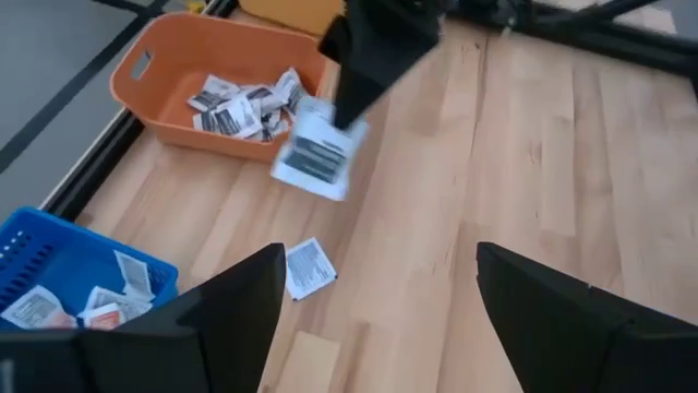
* **measured depth of the blue bin located at (65,285) (cm):** 32
* **Euclidean the blue bin located at (65,285)–point (629,158) (cm):** 67
* **straight-line distance point (91,54) to the orange bin located at (218,81) (cm):** 159
